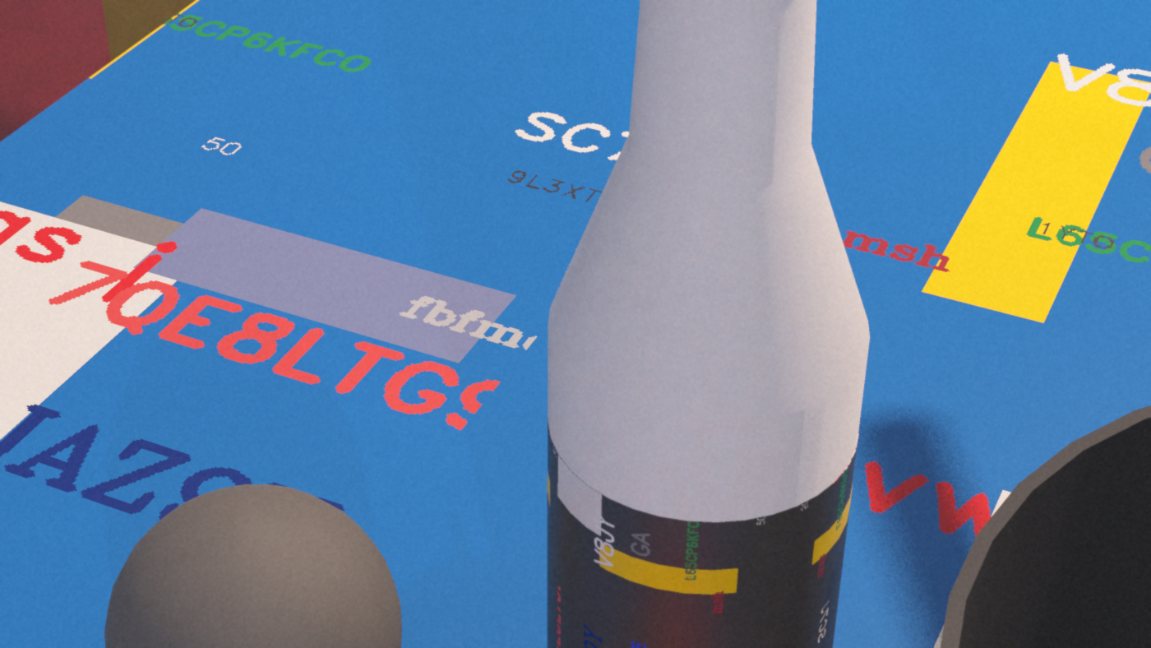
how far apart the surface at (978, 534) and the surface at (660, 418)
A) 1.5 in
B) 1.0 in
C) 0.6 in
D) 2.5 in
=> D) 2.5 in
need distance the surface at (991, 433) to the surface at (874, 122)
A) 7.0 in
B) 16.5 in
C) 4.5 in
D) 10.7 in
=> A) 7.0 in
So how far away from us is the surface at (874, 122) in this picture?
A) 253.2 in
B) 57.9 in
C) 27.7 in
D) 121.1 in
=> C) 27.7 in
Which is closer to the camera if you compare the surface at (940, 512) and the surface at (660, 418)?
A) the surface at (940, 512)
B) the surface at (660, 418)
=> B) the surface at (660, 418)
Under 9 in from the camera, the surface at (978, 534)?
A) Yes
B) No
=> B) No
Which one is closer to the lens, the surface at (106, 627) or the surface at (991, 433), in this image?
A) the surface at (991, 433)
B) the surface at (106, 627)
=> B) the surface at (106, 627)
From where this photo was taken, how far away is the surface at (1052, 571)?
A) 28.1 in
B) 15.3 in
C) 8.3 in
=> B) 15.3 in
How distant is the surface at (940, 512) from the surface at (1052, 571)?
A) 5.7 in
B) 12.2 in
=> A) 5.7 in
